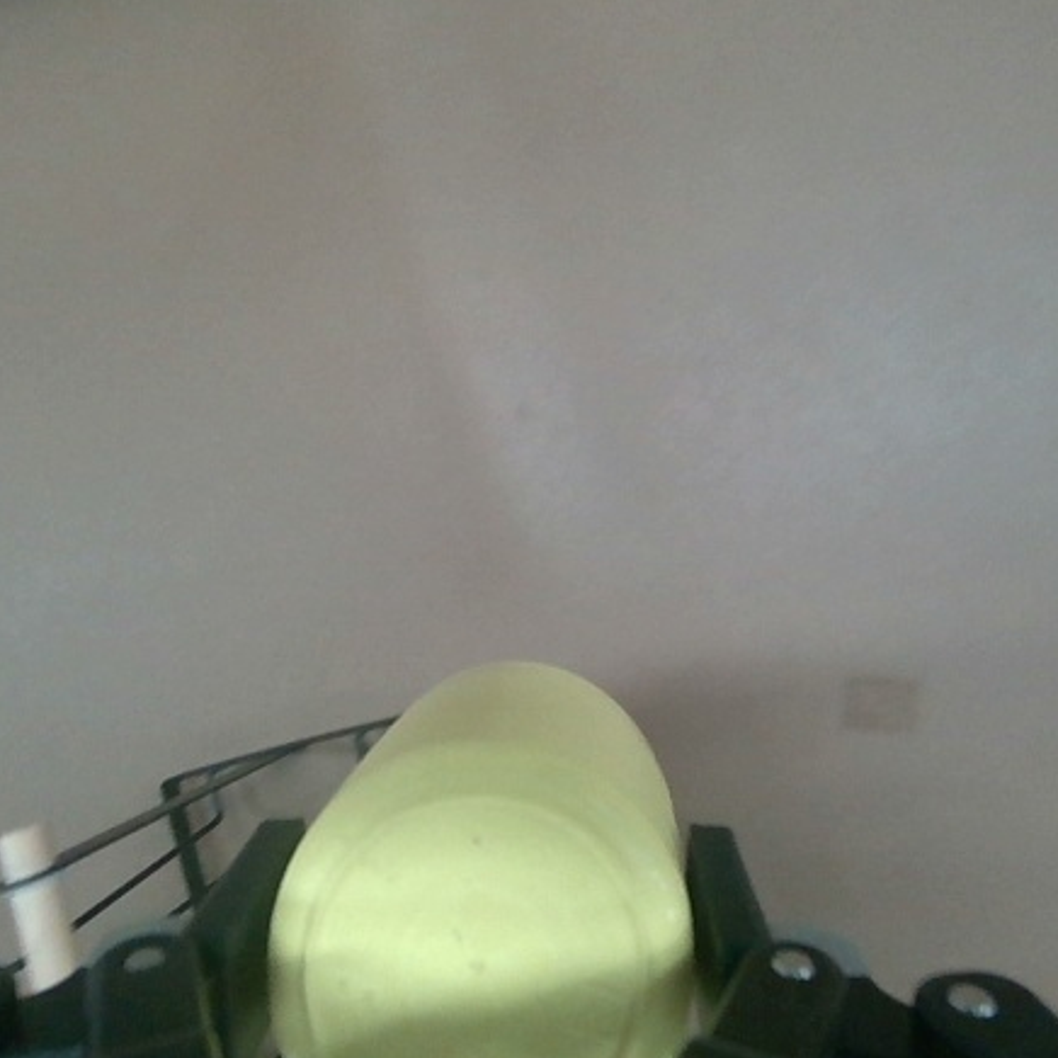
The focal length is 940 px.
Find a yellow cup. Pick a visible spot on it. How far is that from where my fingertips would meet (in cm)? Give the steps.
Where the fingertips would meet: at (502, 867), depth: about 16.4 cm
Yellow cup: at (486, 923), depth: about 12.4 cm
Forward = object depth - fingertip depth = 12.4 - 16.4 = -4.0 cm
Right of the fingertips: about 0.1 cm
Down from the fingertips: about -0.7 cm
Straight-line distance = sqrt(forward^2 + right^2 + down^2) = sqrt((-4.0)^2 + 0.1^2 + (-0.7)^2) = 4.1 cm
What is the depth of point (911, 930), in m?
0.395
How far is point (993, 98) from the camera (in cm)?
38.9
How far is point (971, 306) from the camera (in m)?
0.391
